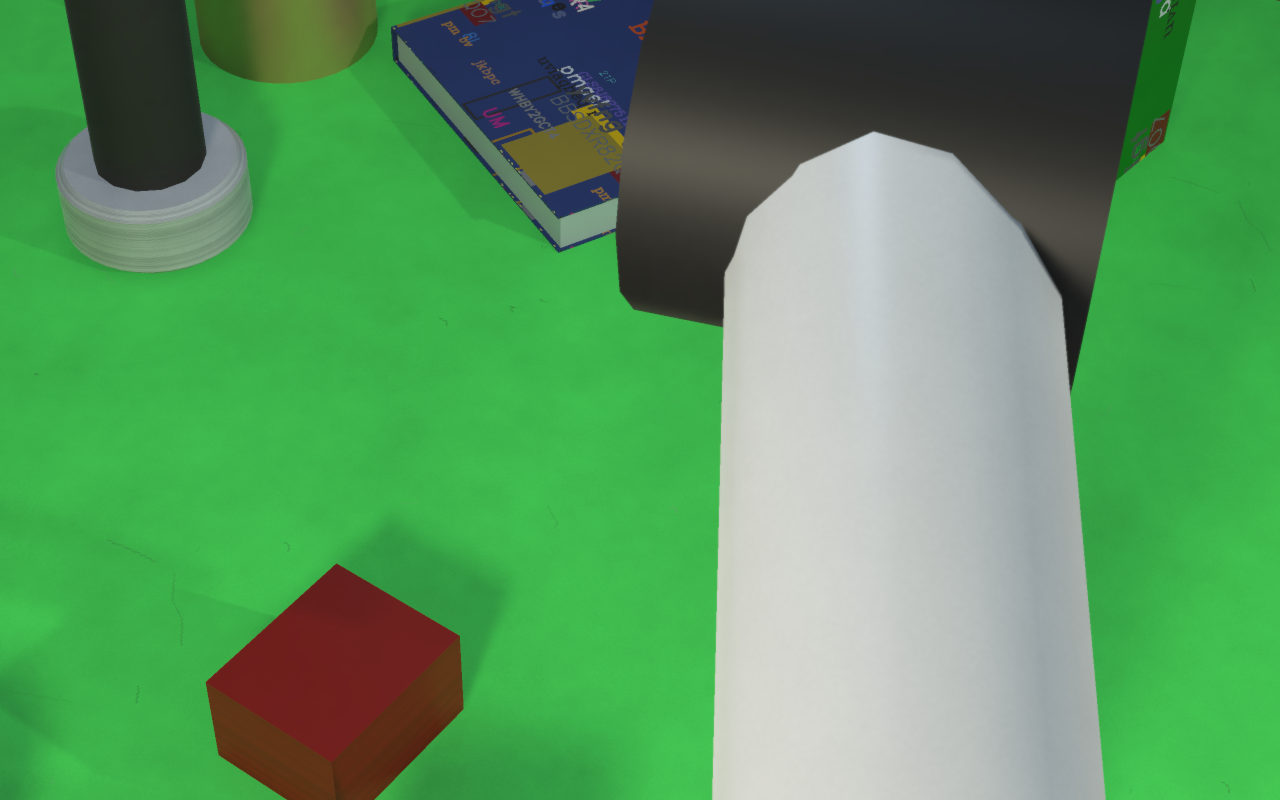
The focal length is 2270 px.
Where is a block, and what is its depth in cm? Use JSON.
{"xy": [337, 692], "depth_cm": 77.3}
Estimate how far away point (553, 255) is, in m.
1.002
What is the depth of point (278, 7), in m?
1.059
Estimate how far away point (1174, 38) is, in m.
1.017
